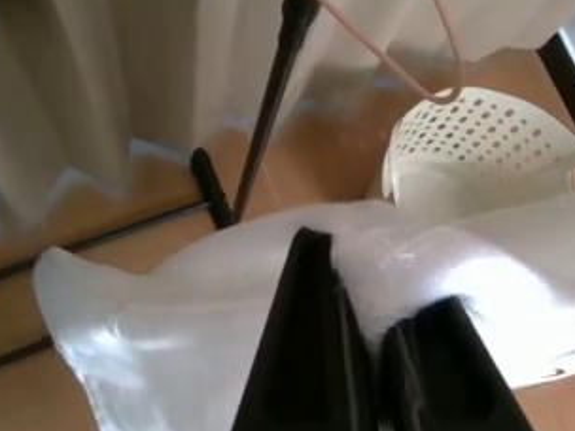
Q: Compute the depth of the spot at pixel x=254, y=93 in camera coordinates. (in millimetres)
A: About 1299 mm.
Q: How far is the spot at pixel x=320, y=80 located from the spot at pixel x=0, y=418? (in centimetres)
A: About 93.7 cm.
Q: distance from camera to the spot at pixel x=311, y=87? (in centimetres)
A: About 140.0 cm.
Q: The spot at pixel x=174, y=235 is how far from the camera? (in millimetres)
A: About 1327 mm.
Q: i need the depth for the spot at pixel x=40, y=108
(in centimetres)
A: About 104.3 cm.
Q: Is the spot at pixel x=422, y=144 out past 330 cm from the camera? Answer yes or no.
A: No.
